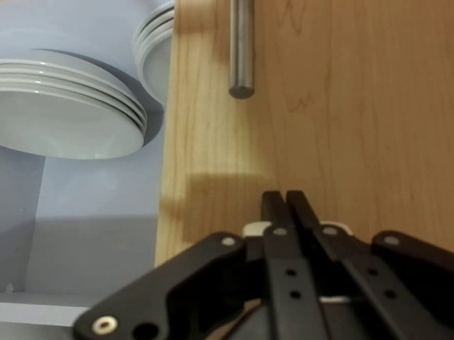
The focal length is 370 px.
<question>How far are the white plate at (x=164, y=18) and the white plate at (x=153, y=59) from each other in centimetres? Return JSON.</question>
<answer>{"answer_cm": 5.2}</answer>
